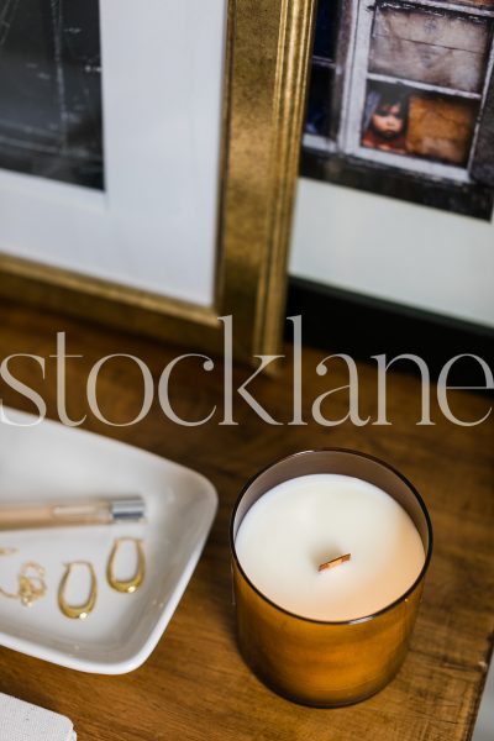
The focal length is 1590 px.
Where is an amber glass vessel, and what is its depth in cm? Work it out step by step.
Pixel: (319, 641)
Opposite edges: (316, 705), (341, 451)
Span in the image = √((341 - 316)² + (705 - 451)²) = 255 px
Physical span ≈ 10.7 cm
Depth = focal length × physical span / span in the image = 1590 × 10.7 / 255 = 66.7 cm
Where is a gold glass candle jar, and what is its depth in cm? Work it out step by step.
Pixel: (321, 639)
Opposite edges: (319, 705), (336, 448)
Span in the image = √((336 - 319)² + (705 - 448)²) = 258 px
Physical span ≈ 10.9 cm
Depth = focal length × physical span / span in the image = 1590 × 10.9 / 258 = 67.2 cm
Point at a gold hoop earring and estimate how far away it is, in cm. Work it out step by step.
Pixel: (92, 595)
Opposite edges: (75, 619), (80, 561)
Span in the image = √((80 - 75)² + (619 - 561)²) = 58 px
Physical span ≈ 2.6 cm
Depth = focal length × physical span / span in the image = 1590 × 2.6 / 58 = 71.3 cm
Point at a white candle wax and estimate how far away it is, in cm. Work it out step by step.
Pixel: (326, 536)
Opposite edges: (237, 536), (422, 558)
Span in the image = √((422 - 237)² + (558 - 536)²) = 186 px
Physical span ≈ 8.0 cm
Depth = focal length × physical span / span in the image = 1590 × 8.0 / 186 = 68.4 cm
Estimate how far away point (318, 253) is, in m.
0.818
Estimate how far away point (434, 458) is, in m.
0.789
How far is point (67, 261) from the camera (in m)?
0.835
